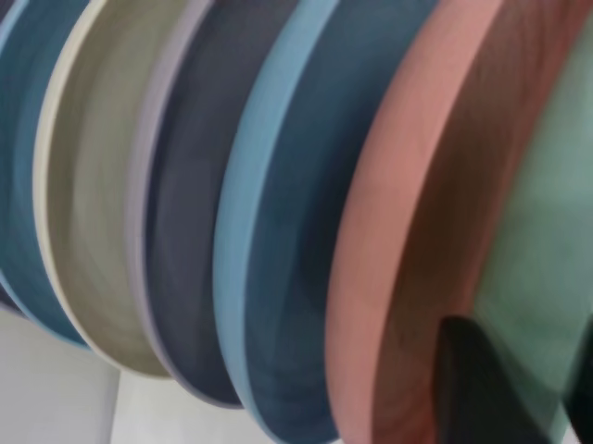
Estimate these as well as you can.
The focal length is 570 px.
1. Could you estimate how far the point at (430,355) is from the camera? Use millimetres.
133 millimetres
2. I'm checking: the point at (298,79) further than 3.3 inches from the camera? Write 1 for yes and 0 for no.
1
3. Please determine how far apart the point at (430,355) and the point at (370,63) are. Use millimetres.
71 millimetres
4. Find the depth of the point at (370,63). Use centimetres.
13.7 centimetres
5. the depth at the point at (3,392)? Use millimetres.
416 millimetres
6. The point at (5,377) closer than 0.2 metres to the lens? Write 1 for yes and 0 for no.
0
